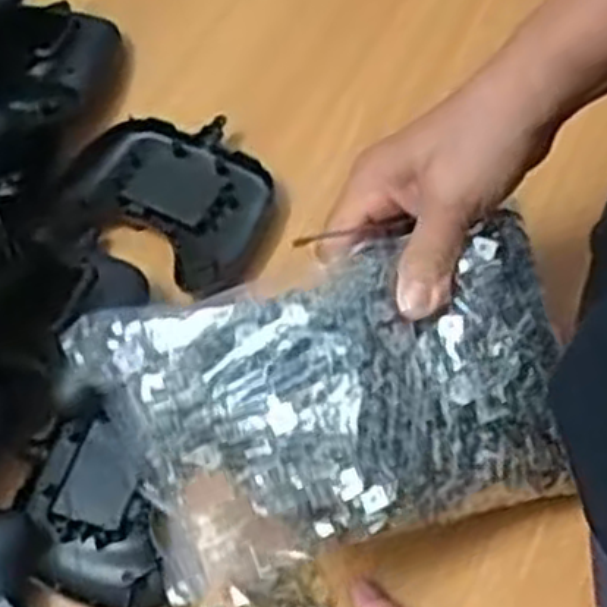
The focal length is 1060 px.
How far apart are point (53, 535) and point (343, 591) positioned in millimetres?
143

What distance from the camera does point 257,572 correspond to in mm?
497

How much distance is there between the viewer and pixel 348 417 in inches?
17.07

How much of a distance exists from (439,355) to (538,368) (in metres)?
0.048

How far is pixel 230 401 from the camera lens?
440 mm

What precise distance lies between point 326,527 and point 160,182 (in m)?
0.259

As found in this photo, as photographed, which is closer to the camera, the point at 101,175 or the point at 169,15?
the point at 101,175

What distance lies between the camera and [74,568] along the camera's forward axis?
50.9 centimetres

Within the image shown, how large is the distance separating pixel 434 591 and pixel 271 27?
391mm

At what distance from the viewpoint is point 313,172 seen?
61.5 centimetres

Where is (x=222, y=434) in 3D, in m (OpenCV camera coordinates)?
(-0.034, 0.055, 0.443)

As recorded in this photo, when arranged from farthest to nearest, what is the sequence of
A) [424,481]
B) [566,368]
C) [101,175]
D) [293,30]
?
[293,30]
[101,175]
[424,481]
[566,368]

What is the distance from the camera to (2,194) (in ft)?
1.798

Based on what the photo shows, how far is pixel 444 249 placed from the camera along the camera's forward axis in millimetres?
453

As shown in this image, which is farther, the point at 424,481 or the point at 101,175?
the point at 101,175

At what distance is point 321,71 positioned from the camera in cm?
68.1

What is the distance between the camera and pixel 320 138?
0.643 m

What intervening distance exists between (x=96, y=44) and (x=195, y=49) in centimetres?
6.5

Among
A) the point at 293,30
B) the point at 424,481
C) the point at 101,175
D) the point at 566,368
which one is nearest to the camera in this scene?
the point at 566,368

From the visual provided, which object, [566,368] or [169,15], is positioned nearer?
[566,368]

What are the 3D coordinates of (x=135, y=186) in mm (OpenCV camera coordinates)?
(-97, -68, 622)

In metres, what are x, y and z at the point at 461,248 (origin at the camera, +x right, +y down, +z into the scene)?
(0.069, -0.024, 0.461)

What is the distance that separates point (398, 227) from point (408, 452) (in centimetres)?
10.4
